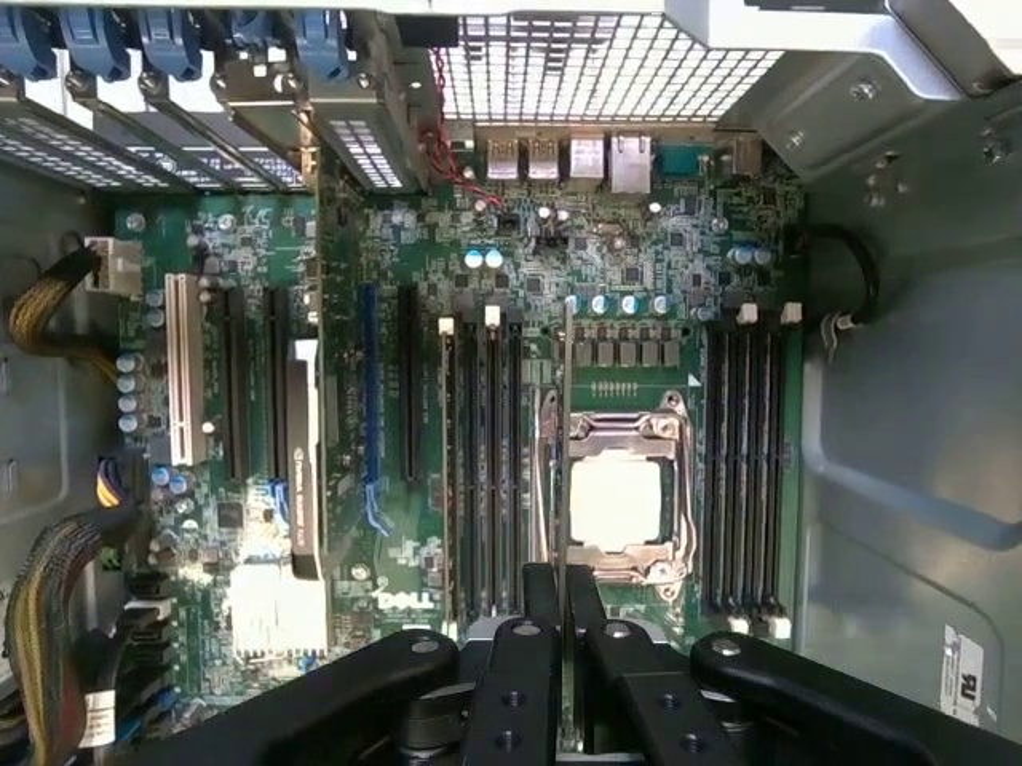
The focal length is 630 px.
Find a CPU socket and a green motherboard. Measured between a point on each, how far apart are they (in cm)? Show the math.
CPU socket: pixel (629, 506), depth ≈ 29.5 cm
Green motherboard: pixel (431, 315), depth ≈ 29.4 cm
Gap across the image ≈ 12.9 cm
Depth gap = 29.5 - 29.4 = 0.1 cm
Total distance = √(gap across the image² + depth gap²) = √(12.9² + 0.1²) = 12.9 cm
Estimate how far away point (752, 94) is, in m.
0.224
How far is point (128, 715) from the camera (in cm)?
27.3
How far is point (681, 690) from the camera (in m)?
0.086
